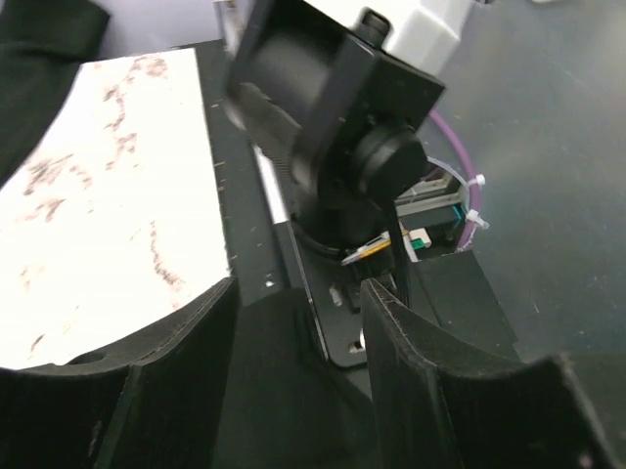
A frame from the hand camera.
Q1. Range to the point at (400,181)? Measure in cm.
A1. ~16.2 cm

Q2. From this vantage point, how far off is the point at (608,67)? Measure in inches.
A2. ~14.8 in

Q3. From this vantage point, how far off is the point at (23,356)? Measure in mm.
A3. ~225 mm

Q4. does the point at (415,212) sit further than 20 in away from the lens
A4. No

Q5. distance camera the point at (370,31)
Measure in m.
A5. ~0.131 m

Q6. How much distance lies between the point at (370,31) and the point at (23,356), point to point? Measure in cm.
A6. ~25.6 cm

